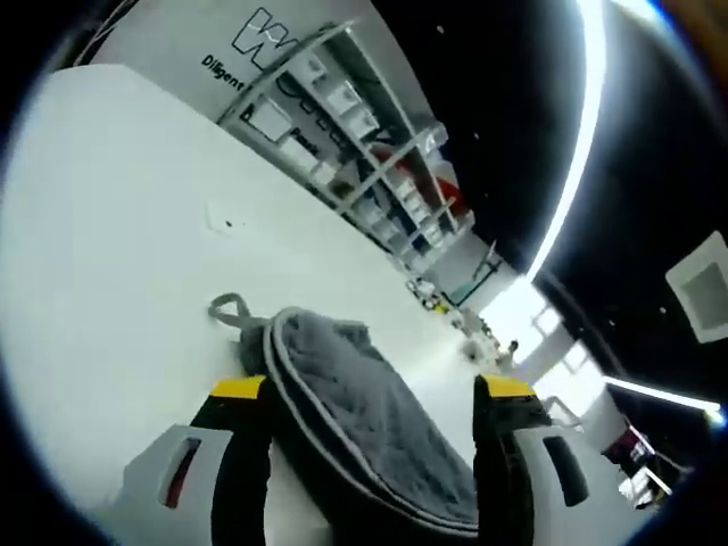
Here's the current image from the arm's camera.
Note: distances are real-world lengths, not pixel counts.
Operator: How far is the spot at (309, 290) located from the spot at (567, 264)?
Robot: Straight line: 4.786 m.
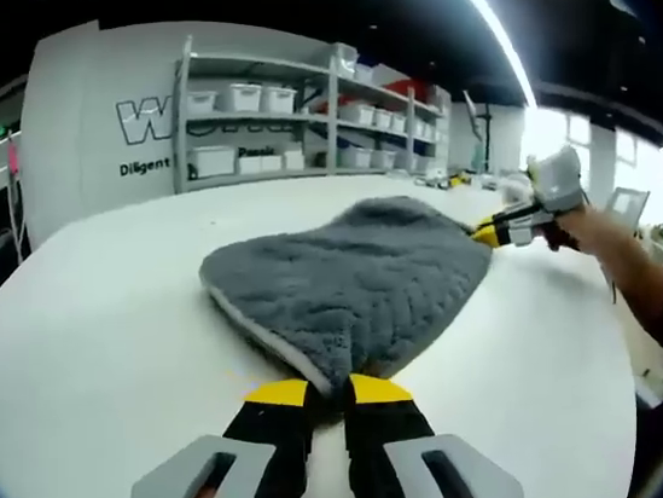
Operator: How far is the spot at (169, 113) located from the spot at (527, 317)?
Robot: Straight line: 2.814 m.
